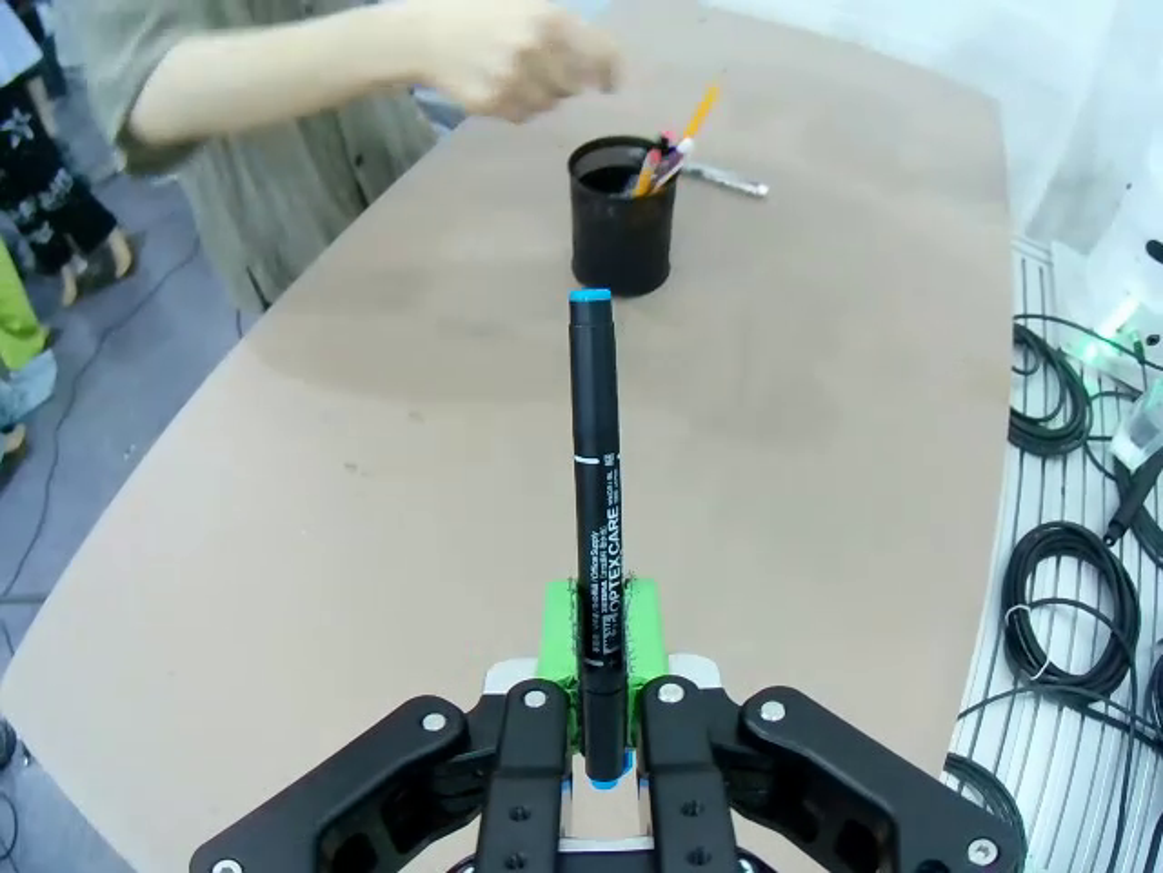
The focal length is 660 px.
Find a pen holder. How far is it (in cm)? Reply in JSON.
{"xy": [620, 228], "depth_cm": 44.7}
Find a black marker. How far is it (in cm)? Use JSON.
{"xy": [591, 310], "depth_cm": 11.7}
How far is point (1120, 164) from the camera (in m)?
1.219
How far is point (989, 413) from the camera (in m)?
0.439
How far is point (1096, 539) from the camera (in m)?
0.507
